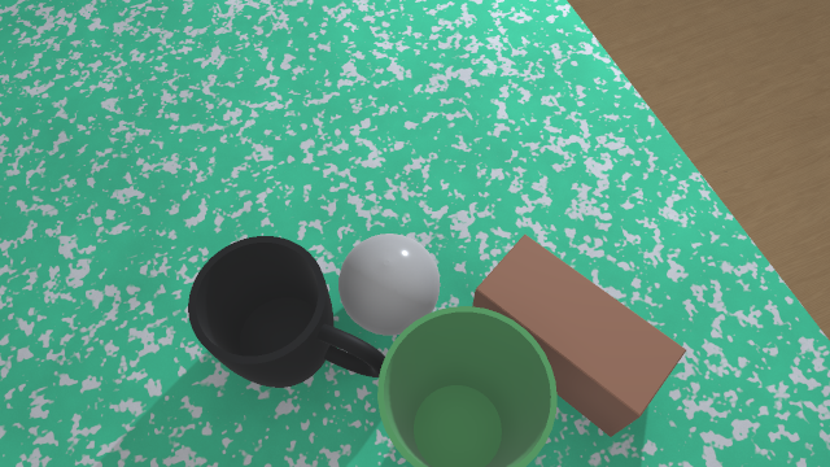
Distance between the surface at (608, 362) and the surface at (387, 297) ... 13.0 cm
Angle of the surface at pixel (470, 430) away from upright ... 90 degrees
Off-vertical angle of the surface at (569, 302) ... 90 degrees
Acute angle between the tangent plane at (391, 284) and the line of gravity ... 66 degrees
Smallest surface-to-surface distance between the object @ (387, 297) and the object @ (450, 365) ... 2.8 cm
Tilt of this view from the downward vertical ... 27 degrees
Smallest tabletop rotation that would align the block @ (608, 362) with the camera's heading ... 47 degrees
